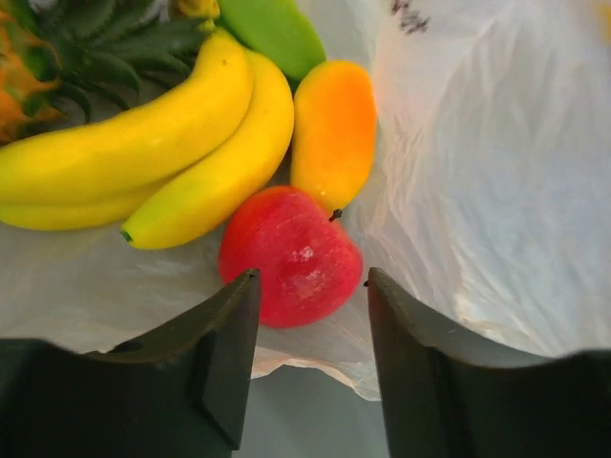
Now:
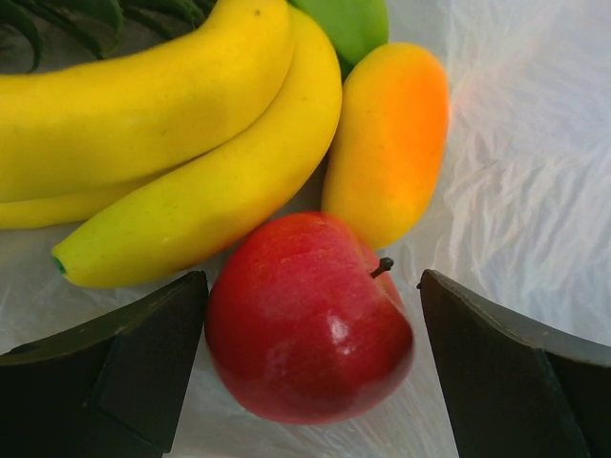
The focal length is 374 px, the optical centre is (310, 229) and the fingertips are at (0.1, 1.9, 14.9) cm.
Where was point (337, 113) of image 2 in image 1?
[292, 117]
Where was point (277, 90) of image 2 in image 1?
[246, 109]
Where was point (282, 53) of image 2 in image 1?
[245, 86]
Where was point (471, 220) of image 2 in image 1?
[399, 178]
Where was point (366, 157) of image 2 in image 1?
[316, 144]
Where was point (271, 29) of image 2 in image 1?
[235, 71]
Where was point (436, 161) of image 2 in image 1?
[367, 139]
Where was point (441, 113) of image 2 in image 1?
[367, 104]
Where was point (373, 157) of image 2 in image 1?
[322, 145]
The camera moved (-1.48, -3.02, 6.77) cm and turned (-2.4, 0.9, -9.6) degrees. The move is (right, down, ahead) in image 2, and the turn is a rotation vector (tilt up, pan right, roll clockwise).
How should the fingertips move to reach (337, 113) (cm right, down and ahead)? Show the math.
Match in image 1: (292, 117)
Lens distortion: small
Without the rotation = (292, 117) rotated by (2.4, -0.9, 9.6) degrees = (306, 98)
Disparity in x = 306 - 337 = -31 px
Pixels from centre = 306 - 310 = -4 px
Depth = (focal length · move right - pixels from centre · move ahead) / disparity = (374 · (-1.48) - (-4) · 6.77) / (-31) = (-553.52 - (-27.08)) / (-31) = -526.44 / (-31) = 17.0 cm
Right of the camera = (x - centre x) · depth / focal length = (337 - 310) · 17.0 / 374 = 1.2 cm
Down from the camera = (y - centre y) · depth / focal length = (113 - 229) · 17.0 / 374 = -5.3 cm
Offset = (right, down, depth) - fingertips = (1.2, -5.3, 17.0) - (0.1, 1.9, 14.9) = (1.1, -7.2, 2.1) cm
Between the fingers? no
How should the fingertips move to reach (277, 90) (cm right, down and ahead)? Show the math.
Match in image 1: (246, 109)
Lens distortion: small
Without the rotation = (246, 109) rotated by (2.4, -0.9, 9.6) degrees = (262, 82)
Disparity in x = 262 - 277 = -15 px
Pixels from centre = 262 - 310 = -48 px
Depth = (focal length · move right - pixels from centre · move ahead) / disparity = (374 · (-1.48) - (-48) · 6.77) / (-15) = (-553.52 - (-324.96)) / (-15) = -228.56 / (-15) = 15.2 cm
Right of the camera = (x - centre x) · depth / focal length = (277 - 310) · 15.2 / 374 = -1.3 cm
Down from the camera = (y - centre y) · depth / focal length = (90 - 229) · 15.2 / 374 = -5.6 cm
Offset = (right, down, depth) - fingertips = (-1.3, -5.6, 15.2) - (0.1, 1.9, 14.9) = (-1.4, -7.5, 0.3) cm
Between the fingers? no
